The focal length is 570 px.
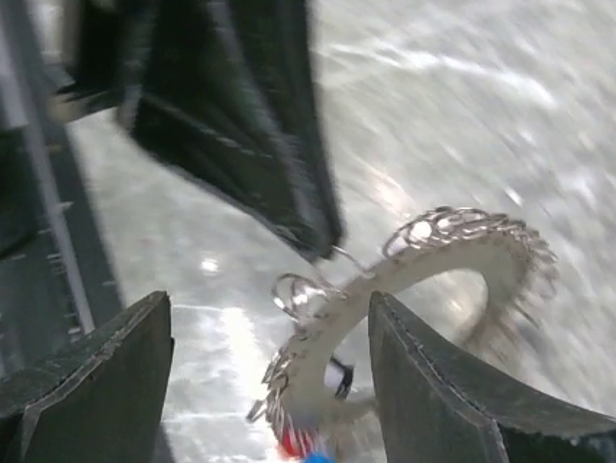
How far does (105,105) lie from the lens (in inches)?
7.34

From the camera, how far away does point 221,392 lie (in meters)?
0.346

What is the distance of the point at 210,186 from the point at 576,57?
0.289 metres

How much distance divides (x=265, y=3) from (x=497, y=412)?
128 mm

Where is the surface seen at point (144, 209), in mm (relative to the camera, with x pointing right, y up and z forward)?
(-121, 16, 415)

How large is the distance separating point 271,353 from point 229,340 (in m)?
0.030

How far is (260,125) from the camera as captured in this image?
173 mm

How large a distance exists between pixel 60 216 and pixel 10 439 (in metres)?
0.405

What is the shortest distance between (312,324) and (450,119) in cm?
21.9

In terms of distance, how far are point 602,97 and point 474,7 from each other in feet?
0.367

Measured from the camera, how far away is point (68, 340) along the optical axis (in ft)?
1.267

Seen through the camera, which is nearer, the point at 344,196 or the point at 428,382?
the point at 428,382

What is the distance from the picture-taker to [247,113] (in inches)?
6.88

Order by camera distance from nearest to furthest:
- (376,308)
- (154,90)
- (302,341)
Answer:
(376,308), (154,90), (302,341)

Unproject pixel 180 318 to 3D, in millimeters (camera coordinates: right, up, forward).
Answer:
(-84, -57, 373)

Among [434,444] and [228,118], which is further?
[228,118]

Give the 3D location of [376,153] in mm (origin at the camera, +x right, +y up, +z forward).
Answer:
(45, 52, 383)

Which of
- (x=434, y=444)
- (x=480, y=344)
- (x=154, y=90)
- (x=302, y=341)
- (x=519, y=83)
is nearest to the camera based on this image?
(x=434, y=444)

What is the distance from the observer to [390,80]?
0.403 metres

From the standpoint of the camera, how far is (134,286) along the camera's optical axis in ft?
1.285

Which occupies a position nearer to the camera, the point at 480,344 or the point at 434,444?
the point at 434,444

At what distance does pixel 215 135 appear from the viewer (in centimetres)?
18.5

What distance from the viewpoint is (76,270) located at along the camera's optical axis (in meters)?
0.411
